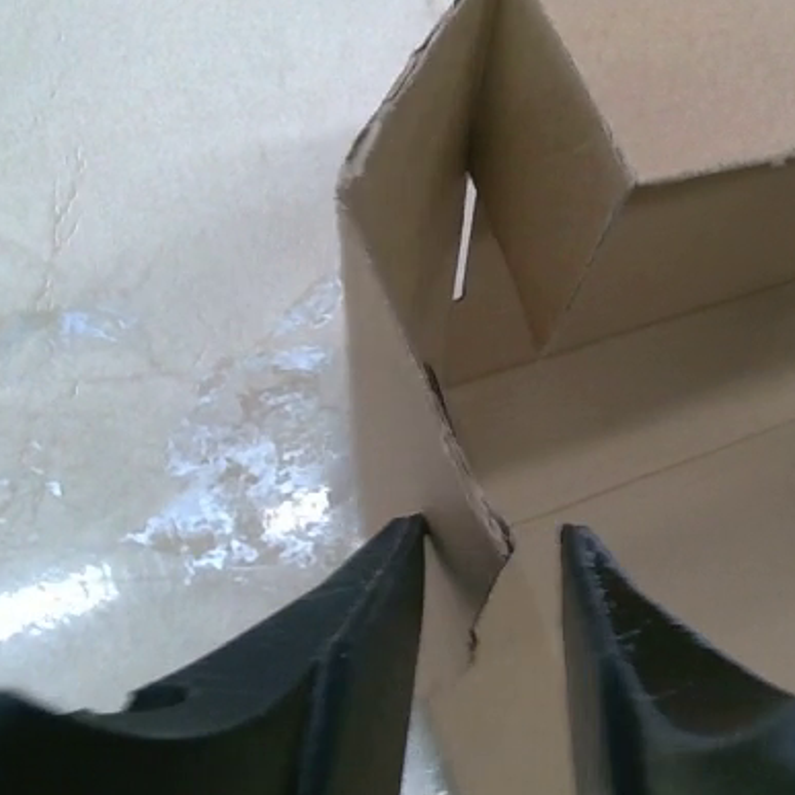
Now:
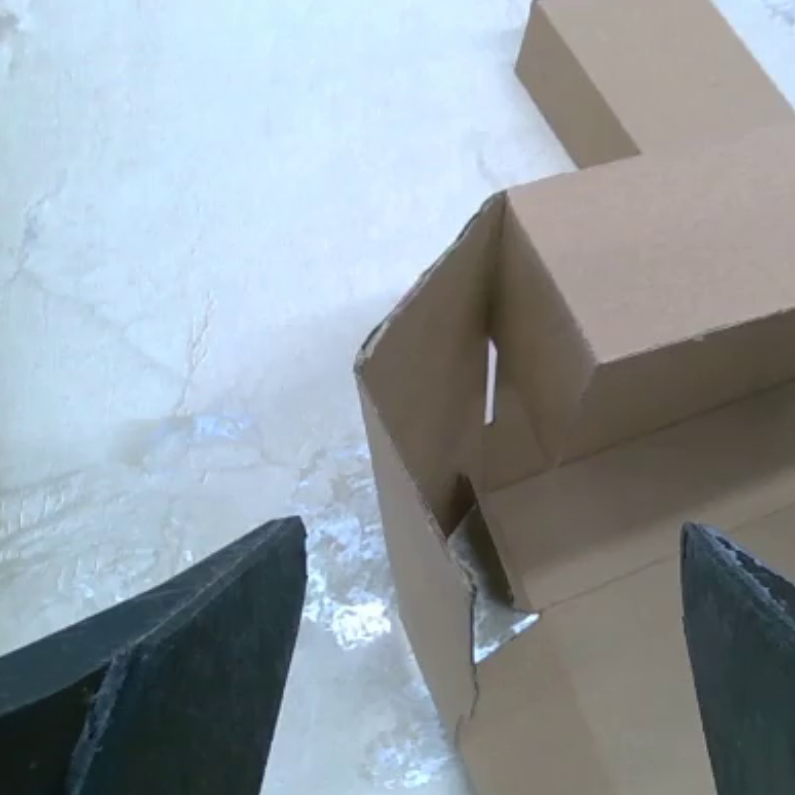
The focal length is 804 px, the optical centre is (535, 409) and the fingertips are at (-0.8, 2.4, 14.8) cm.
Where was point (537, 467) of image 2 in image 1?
[510, 358]
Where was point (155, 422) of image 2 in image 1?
[6, 317]
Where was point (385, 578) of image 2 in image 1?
[310, 516]
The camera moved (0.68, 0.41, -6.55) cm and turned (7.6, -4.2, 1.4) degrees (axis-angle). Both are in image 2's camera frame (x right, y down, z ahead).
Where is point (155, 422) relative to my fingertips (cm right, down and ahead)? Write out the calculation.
Match in image 1: (6, 317)
Lens distortion: small
With the camera's turn undone = (6, 317) rotated by (-7.6, 4.2, -1.4) degrees = (88, 437)
Shift in x = 88 - 155 = -67 px
Pixels from centre = 88 - 535 = -447 px
Depth = (focal length * move right - pixels from centre * move ahead) / shift = (804 * 0.68 - (-447) * (-6.55)) / (-67) = (546.72 - 2927.85) / (-67) = -2381.13 / (-67) = 35.5 cm
Right of the camera = (x - centre x) * depth / focal length = (155 - 535) * 35.5 / 804 = -16.8 cm
Down from the camera = (y - centre y) * depth / focal length = (422 - 409) * 35.5 / 804 = 0.6 cm
Offset = (right, down, depth) - fingertips = (-16.8, 0.6, 35.5) - (-0.8, 2.4, 14.8) = (-16.0, -1.8, 20.7) cm
Would closing now pinch that exact spot? no
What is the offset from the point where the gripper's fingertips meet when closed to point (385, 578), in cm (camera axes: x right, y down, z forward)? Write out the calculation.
Match in image 1: (310, 516)
Lens distortion: small
With the camera's turn undone = (310, 516) rotated by (-7.6, 4.2, -1.4) degrees = (371, 629)
Shift in y = 629 - 578 = 51 px
Pixels from centre = 629 - 409 = 220 px
Depth = (focal length * move down - pixels from centre * move ahead) / shift = (804 * 0.41 - 220 * (-6.55)) / 51 = (329.64 - (-1441)) / 51 = 1770.64 / 51 = 34.7 cm
Right of the camera = (x - centre x) * depth / focal length = (385 - 535) * 34.7 / 804 = -6.5 cm
Down from the camera = (y - centre y) * depth / focal length = (578 - 409) * 34.7 / 804 = 7.3 cm
Offset = (right, down, depth) - fingertips = (-6.5, 7.3, 34.7) - (-0.8, 2.4, 14.8) = (-5.7, 4.9, 19.9) cm
Would closing now pinch that exact spot? no
